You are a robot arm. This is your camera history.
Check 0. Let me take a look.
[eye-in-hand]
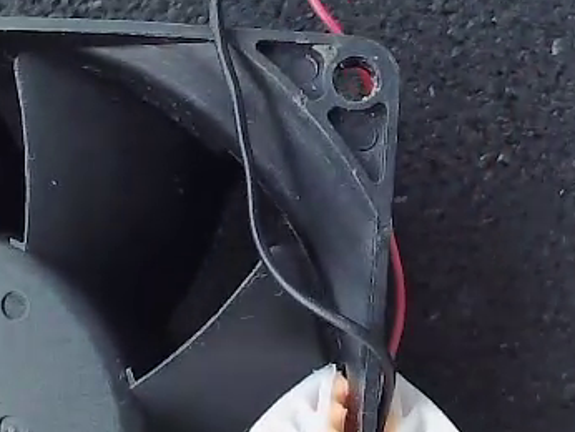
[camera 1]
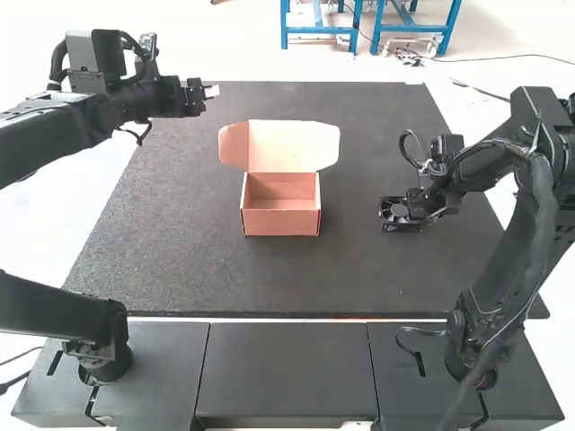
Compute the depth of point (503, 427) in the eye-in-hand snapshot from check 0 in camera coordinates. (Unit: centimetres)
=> 12.6 centimetres or so.
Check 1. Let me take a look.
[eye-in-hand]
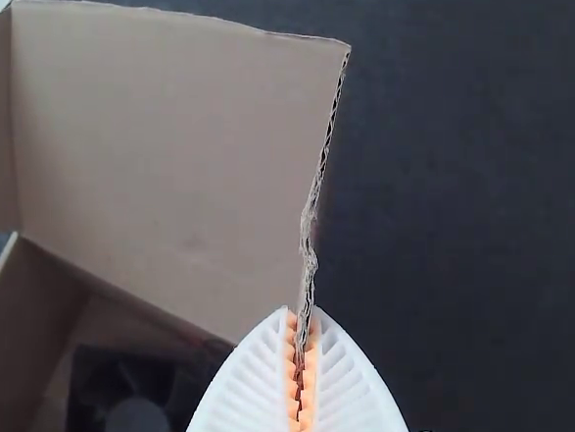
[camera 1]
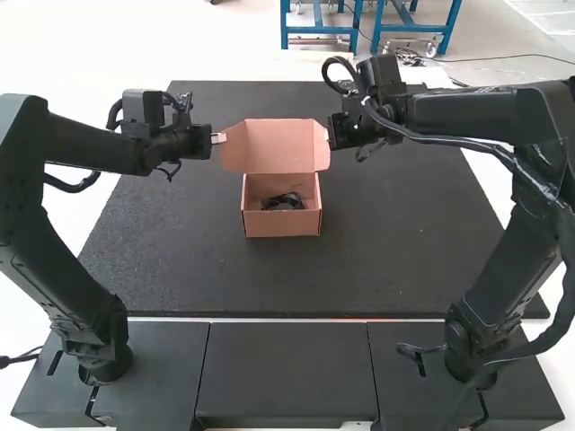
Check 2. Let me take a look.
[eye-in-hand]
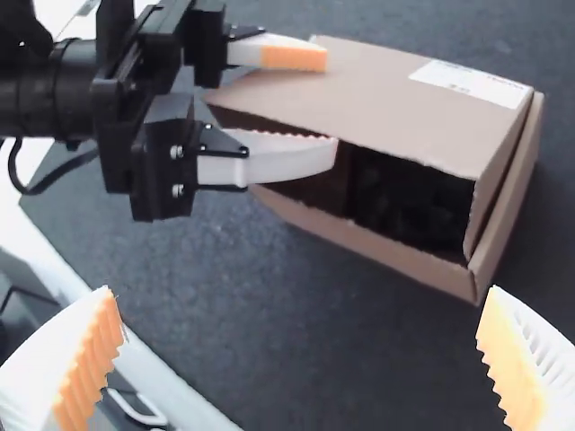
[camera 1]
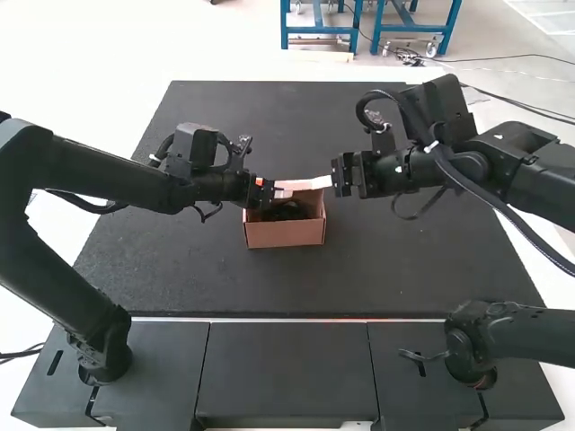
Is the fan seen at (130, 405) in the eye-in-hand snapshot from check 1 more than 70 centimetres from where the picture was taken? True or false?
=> False.
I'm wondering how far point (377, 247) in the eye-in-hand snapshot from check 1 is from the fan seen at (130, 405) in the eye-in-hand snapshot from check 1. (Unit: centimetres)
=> Somewhere around 17.8 centimetres.
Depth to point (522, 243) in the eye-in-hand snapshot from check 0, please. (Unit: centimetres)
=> I'd estimate 12.8 centimetres.
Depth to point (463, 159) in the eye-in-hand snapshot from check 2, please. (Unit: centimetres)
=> Roughly 20.8 centimetres.
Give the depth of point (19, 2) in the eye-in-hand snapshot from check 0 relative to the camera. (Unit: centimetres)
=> I'd say 13.3 centimetres.
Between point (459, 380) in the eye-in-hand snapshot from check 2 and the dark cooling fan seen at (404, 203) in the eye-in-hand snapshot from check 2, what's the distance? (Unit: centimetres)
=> It comes to 13.2 centimetres.
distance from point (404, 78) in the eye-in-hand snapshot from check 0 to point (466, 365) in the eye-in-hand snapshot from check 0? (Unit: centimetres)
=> It's about 4.2 centimetres.
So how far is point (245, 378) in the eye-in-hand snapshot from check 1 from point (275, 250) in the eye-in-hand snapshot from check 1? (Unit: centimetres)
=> Estimated: 8.7 centimetres.
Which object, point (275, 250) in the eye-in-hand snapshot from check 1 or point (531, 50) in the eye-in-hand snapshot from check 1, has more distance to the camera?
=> Point (531, 50) in the eye-in-hand snapshot from check 1 is further.
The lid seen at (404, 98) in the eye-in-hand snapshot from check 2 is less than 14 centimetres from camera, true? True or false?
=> False.
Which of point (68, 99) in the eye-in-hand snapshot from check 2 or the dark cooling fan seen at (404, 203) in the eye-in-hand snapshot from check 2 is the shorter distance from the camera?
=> Point (68, 99) in the eye-in-hand snapshot from check 2 is in front.
